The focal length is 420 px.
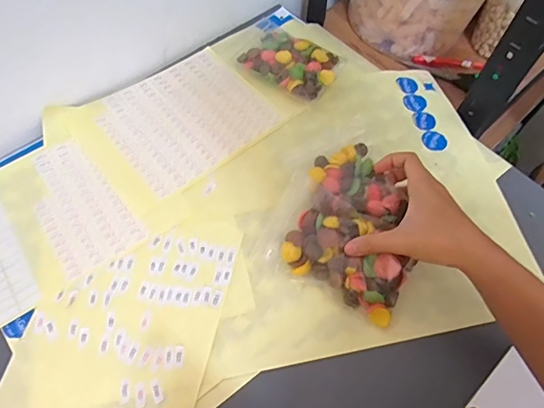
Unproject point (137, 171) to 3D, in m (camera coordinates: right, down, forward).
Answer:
(-0.147, -0.035, 0.458)

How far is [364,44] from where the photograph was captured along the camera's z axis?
62.7cm

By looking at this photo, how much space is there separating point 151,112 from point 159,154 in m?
0.06

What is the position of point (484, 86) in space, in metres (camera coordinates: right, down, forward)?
(0.246, -0.136, 0.485)

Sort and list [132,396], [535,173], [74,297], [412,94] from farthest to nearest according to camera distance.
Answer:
[535,173]
[412,94]
[74,297]
[132,396]

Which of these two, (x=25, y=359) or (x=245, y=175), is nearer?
(x=25, y=359)

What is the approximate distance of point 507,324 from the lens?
336 mm

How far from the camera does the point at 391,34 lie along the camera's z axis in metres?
0.59

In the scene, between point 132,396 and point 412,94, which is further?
point 412,94

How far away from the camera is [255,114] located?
0.50 metres

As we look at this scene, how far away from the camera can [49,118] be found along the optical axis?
0.47 metres

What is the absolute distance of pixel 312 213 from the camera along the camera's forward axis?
39.6 cm

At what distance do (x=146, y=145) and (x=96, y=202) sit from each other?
86 mm

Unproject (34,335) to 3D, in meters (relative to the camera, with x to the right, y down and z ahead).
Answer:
(-0.212, 0.118, 0.375)

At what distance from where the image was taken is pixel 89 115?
0.49m

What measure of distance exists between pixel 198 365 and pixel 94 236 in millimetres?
166

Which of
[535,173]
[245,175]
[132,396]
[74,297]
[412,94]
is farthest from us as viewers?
[535,173]

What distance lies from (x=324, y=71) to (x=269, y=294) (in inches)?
11.03

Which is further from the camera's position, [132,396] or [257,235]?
[257,235]

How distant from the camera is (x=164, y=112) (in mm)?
500

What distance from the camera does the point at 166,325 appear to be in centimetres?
38.0

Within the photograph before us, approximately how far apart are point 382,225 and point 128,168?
0.28m

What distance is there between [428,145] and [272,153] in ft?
0.60
